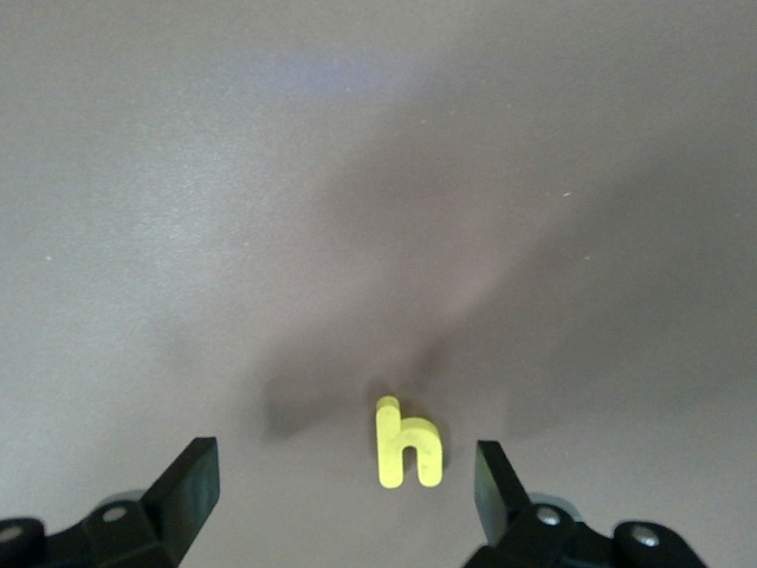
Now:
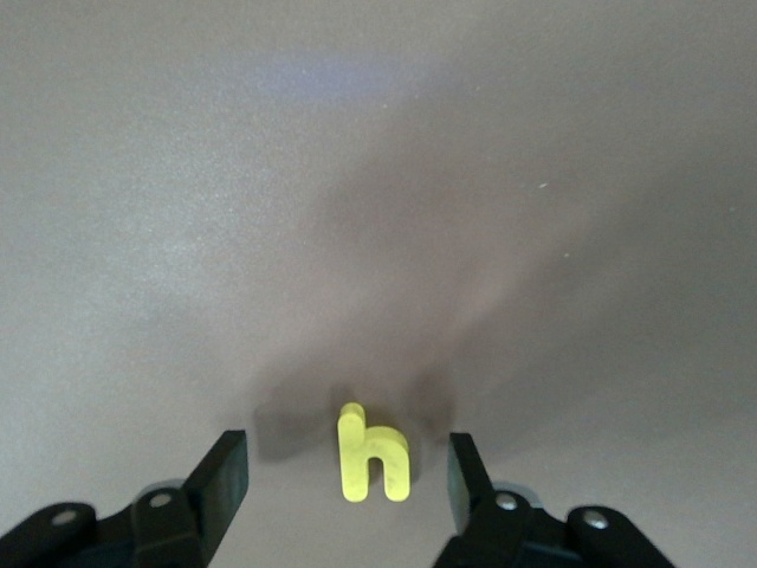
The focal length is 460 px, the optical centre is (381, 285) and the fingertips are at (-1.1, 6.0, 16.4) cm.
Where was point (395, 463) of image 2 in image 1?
[429, 451]
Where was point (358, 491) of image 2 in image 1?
[394, 478]
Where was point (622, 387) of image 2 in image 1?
[637, 367]
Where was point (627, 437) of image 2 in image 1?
[644, 413]
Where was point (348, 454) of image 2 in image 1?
[385, 444]
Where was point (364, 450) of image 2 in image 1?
[400, 440]
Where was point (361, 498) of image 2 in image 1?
[397, 485]
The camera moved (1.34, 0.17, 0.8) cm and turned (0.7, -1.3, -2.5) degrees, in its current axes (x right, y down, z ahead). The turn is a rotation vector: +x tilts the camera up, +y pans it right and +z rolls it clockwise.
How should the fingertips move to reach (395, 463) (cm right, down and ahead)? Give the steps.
Same point in image 1: (429, 451)
Lens distortion: small
With the camera's turn undone = (429, 451) rotated by (-0.7, 1.3, 2.5) degrees = (432, 460)
Disparity in x = 432 - 395 = 37 px
Pixels from centre = 432 - 381 = 51 px
Depth = (focal length * move right - pixels from centre * move ahead) / disparity = (460 * 1.34 - 51 * 0.8) / 37 = (616.4 - 40.8) / 37 = 575.6 / 37 = 15.6 cm
Right of the camera = (x - centre x) * depth / focal length = (395 - 381) * 15.6 / 460 = 0.5 cm
Down from the camera = (y - centre y) * depth / focal length = (463 - 285) * 15.6 / 460 = 6.0 cm
Offset = (right, down, depth) - fingertips = (0.5, 6.0, 15.6) - (-1.1, 6.0, 16.4) = (1.6, 0.0, -0.8) cm
Is that point where the fingertips would close? yes
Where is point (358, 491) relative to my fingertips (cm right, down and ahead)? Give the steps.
Same point in image 1: (394, 478)
Lens distortion: small
With the camera's turn undone = (394, 478) rotated by (-0.7, 1.3, 2.5) degrees = (396, 485)
Disparity in x = 396 - 358 = 38 px
Pixels from centre = 396 - 381 = 15 px
Depth = (focal length * move right - pixels from centre * move ahead) / disparity = (460 * 1.34 - 15 * 0.8) / 38 = (616.4 - 12) / 38 = 604.4 / 38 = 15.9 cm
Right of the camera = (x - centre x) * depth / focal length = (358 - 381) * 15.9 / 460 = -0.8 cm
Down from the camera = (y - centre y) * depth / focal length = (491 - 285) * 15.9 / 460 = 7.1 cm
Offset = (right, down, depth) - fingertips = (-0.8, 7.1, 15.9) - (-1.1, 6.0, 16.4) = (0.3, 1.1, -0.5) cm
Is that point where the fingertips would close? maybe
